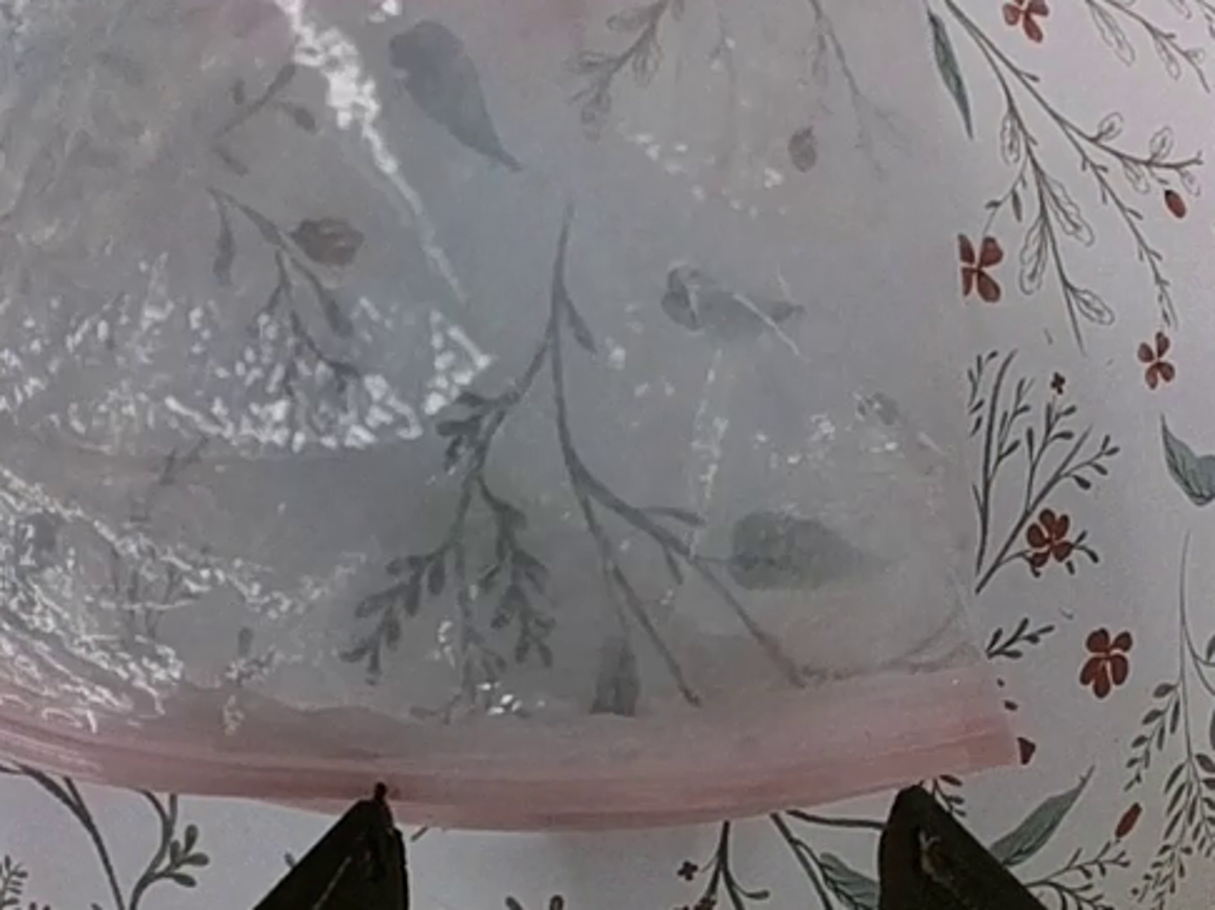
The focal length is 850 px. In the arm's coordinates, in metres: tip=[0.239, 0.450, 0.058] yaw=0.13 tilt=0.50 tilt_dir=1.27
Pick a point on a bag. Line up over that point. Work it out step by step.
Bag: pixel (388, 273)
Where the gripper would land: (577, 710)
Offset right in the image ≈ -0.029 m
Offset up in the image ≈ 0.074 m
Image right, in the arm's axes = (cos(yaw), sin(yaw)) = (cos(0.13), sin(0.13)) = (0.992, 0.130)
Image up, in the arm's axes = (-sin(yaw), cos(yaw)) = (-0.130, 0.992)
Move = offset right × image right + offset up × image up = -0.029 × (0.992, 0.130) + 0.074 × (-0.130, 0.992) = (-0.038, 0.070) m
Goal = tip + move = (0.239, 0.450) + (-0.038, 0.070) = (0.201, 0.520) m
Length of the move = √((-0.038)² + 0.070²) = 0.080 m
Lined up already (within 0.02 m)? 0.080 ≥ 0.02, so no
